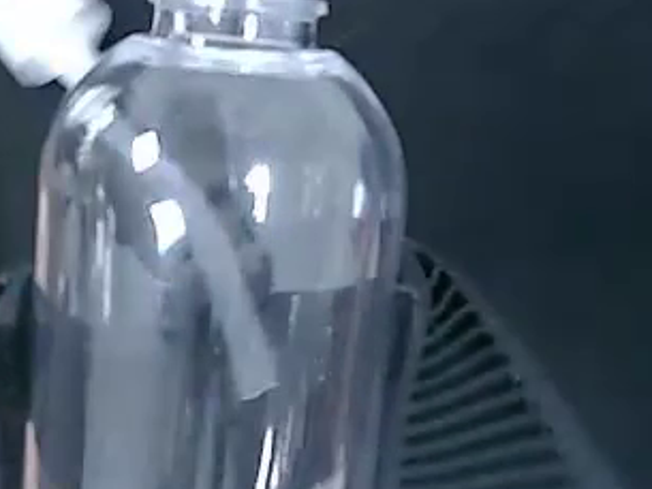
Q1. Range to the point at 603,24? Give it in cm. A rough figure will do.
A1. 27 centimeters.

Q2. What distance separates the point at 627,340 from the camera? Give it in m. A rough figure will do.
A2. 0.25 meters.

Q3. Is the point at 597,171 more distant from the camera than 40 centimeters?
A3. No.

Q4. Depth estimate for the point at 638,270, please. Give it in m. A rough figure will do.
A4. 0.26 meters.

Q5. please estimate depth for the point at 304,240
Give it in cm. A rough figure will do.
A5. 11 centimeters.

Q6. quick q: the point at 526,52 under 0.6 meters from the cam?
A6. Yes.

